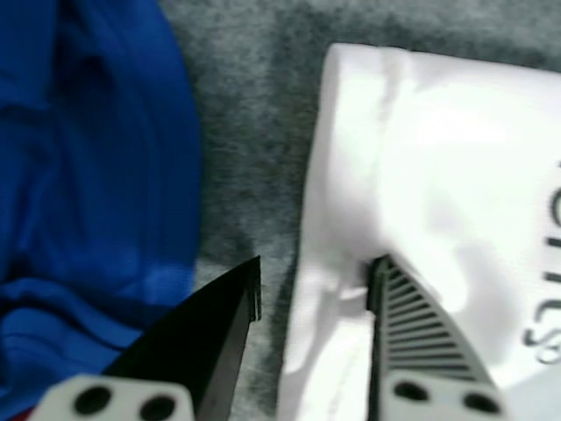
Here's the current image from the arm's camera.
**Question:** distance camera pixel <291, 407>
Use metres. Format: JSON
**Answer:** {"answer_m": 0.139}

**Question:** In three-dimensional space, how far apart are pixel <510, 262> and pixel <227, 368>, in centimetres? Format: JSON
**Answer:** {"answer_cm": 8.6}

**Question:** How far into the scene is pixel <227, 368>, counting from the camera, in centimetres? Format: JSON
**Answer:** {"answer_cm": 9.6}

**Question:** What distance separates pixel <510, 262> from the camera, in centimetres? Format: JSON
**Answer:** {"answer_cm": 11.7}

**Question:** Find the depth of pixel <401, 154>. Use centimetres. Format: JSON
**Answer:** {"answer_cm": 10.9}

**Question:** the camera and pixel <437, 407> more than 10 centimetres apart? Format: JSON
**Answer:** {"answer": false}

